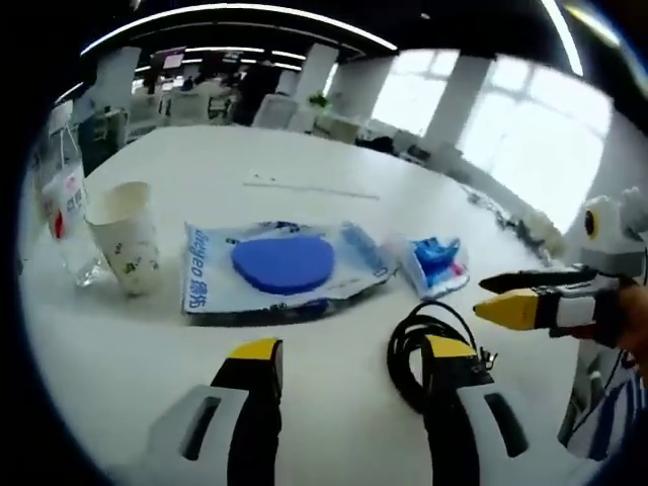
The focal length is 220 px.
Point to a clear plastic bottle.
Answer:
[63, 203]

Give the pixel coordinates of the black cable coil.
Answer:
(402, 360)

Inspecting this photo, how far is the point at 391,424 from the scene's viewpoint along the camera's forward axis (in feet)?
0.40

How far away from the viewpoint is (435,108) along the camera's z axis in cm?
252.1

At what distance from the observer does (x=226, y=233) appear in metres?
0.21

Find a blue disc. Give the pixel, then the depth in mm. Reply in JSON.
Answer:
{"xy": [282, 262], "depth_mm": 205}

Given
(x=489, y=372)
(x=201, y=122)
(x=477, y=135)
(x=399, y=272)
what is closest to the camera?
(x=489, y=372)

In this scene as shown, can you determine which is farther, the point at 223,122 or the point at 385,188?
the point at 223,122

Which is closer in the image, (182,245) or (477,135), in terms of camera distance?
(182,245)

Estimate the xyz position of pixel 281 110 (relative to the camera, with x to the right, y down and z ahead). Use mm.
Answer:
(-582, -1270, 1612)

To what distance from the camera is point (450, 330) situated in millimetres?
200

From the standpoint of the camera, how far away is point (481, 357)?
17.9 cm

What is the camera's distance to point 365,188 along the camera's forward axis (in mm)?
488

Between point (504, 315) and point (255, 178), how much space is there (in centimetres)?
41.1

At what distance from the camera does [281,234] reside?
0.25 metres

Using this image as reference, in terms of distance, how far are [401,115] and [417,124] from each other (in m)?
0.47

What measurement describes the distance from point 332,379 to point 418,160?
2.51 meters

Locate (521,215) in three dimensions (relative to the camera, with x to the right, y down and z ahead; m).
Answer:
(1.822, -0.356, 1.650)

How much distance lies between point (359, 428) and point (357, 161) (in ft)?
2.39

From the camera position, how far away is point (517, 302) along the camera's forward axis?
0.10 metres
